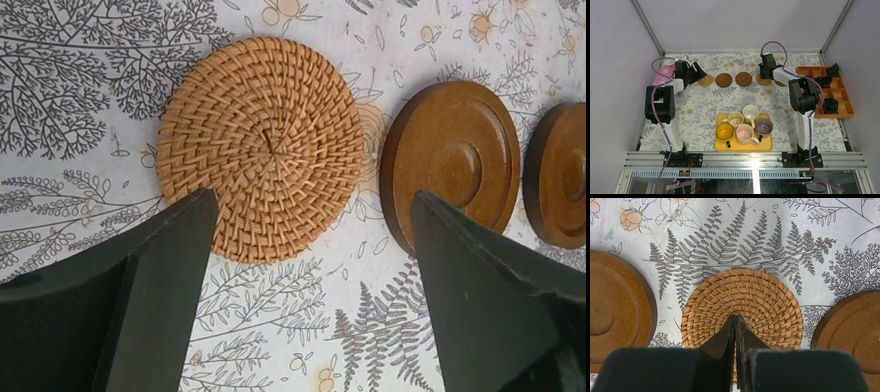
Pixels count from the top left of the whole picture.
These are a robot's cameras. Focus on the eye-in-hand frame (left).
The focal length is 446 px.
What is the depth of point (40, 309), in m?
0.06
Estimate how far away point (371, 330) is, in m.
0.24
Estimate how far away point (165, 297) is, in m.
0.10
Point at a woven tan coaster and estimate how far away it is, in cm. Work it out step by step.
Pixel: (260, 160)
Endpoints: (190, 71), (333, 221)
Size in the image = √((333 - 190)² + (221 - 71)²) = 207 px
Physical size ≈ 9.5 cm
Distance from the camera = focal length × physical size / size in the image = 446 × 9.5 / 207 = 20.5 cm
